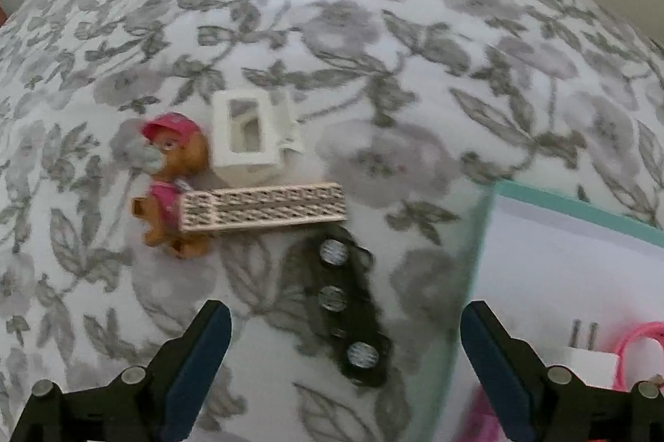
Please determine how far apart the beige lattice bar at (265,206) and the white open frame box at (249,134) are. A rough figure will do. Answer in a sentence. distance from the beige lattice bar to the white open frame box is roughly 0.05 m
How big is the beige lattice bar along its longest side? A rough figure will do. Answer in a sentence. At full length, the beige lattice bar measures close to 0.08 m.
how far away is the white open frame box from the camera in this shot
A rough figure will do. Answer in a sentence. The estimated depth of the white open frame box from the camera is 0.18 m.
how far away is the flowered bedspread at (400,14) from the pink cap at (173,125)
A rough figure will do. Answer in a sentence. Taking depth into account, the pink cap and the flowered bedspread are 0.19 m apart.
